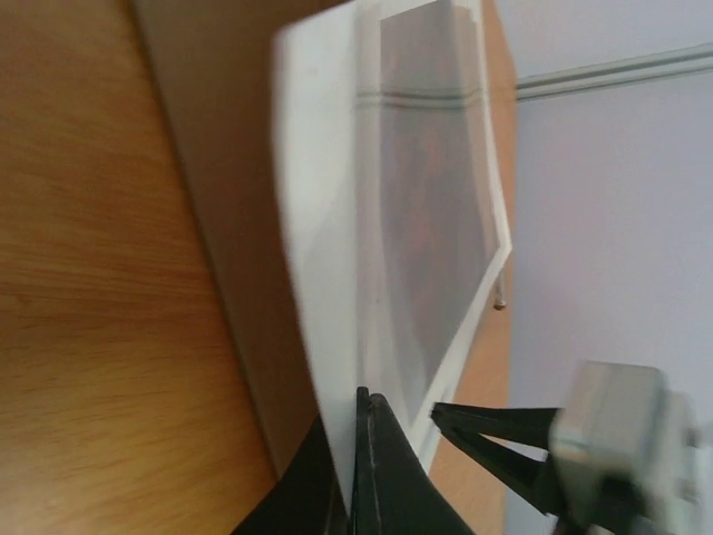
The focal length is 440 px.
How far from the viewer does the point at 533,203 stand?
2.293 ft

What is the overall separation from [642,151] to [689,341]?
27.8cm

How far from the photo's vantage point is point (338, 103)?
0.197 meters

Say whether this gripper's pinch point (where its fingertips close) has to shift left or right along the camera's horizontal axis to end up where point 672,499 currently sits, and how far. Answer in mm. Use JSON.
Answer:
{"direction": "right", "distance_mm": 76}

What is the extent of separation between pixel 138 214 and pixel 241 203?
0.036 metres

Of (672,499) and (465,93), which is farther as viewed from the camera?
(465,93)

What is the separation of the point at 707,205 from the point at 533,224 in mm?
224

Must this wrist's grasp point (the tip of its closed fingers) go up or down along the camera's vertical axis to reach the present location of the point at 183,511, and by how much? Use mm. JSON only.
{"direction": "down", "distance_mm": 40}

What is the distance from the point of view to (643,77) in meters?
0.637

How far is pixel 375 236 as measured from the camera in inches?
9.11

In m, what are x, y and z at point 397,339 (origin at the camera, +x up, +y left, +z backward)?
(-0.044, -0.026, -0.257)

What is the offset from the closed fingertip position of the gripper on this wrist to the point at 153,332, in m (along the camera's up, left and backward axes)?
(0.015, 0.056, -0.026)

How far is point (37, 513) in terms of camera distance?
0.314 feet

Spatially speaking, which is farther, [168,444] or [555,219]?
[555,219]

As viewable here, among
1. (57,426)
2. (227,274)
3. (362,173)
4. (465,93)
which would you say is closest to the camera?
(57,426)

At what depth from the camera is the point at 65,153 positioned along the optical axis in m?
0.100

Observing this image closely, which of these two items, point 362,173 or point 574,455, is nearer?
point 574,455

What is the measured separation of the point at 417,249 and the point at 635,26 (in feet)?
1.662

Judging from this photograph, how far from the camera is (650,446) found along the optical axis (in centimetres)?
11.9

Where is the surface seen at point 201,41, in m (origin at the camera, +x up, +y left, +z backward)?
(0.068, 0.046, -0.132)

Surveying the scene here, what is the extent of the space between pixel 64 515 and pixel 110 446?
0.053 ft

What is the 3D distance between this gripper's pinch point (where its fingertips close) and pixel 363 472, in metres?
0.033

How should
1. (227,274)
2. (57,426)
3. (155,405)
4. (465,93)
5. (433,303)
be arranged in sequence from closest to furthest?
(57,426)
(155,405)
(227,274)
(433,303)
(465,93)

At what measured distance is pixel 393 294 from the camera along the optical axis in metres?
0.253

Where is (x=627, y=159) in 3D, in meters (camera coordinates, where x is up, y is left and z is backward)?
(0.155, -0.410, -0.644)

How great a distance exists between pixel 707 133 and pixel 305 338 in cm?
69.9

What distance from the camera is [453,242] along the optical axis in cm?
35.9
